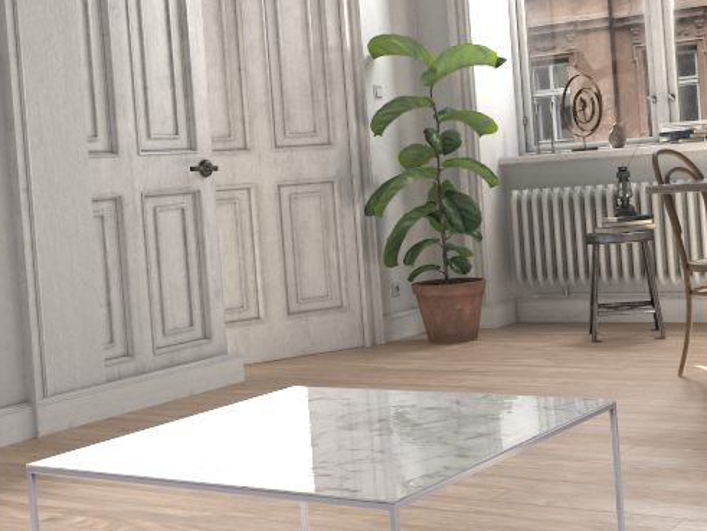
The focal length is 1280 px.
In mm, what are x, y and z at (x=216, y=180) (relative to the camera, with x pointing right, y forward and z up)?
(-675, 6290, 420)

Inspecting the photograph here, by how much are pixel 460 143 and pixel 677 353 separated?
1515 millimetres

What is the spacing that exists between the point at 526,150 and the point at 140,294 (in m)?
2.89

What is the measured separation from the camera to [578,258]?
22.6ft

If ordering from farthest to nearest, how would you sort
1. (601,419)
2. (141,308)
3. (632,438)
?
(141,308), (601,419), (632,438)

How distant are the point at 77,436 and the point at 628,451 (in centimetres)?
209

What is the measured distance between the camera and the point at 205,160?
18.9 feet

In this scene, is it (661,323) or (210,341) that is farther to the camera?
(661,323)

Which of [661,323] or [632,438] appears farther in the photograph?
[661,323]

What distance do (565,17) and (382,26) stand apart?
3.59 ft

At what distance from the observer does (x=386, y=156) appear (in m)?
6.96

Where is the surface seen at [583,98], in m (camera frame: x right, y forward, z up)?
(1.31, 7.22, 0.95)

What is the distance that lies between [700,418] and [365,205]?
9.15 feet

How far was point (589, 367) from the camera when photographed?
5.54 meters

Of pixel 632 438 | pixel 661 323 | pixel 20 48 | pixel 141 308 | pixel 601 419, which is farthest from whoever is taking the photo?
pixel 661 323

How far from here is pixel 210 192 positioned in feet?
19.0

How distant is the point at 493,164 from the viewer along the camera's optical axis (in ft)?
23.6

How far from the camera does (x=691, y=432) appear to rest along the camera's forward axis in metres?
4.12

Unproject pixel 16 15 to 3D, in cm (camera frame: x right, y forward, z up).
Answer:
(-129, 486, 96)

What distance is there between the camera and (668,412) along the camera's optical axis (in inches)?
176

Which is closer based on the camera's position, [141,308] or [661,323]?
[141,308]

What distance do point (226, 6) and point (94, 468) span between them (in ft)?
14.0

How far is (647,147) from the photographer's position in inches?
265
